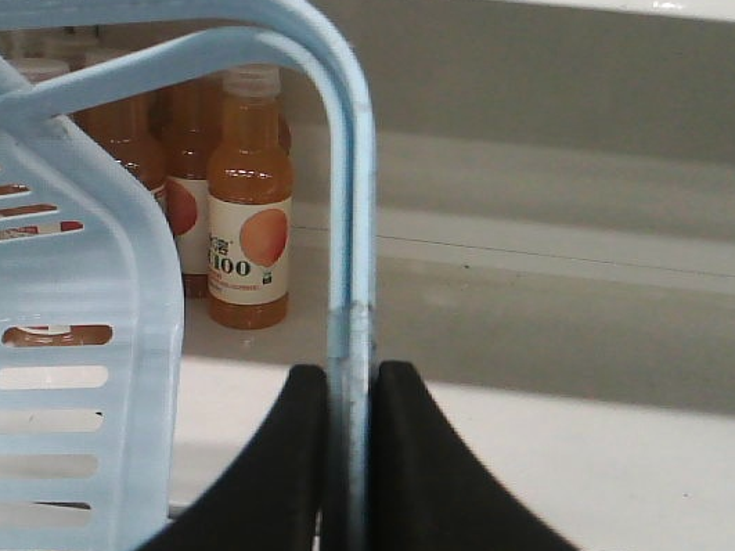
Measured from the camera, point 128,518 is 234 millimetres away.
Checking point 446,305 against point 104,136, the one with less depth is point 104,136.
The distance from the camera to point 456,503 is 79 millimetres.
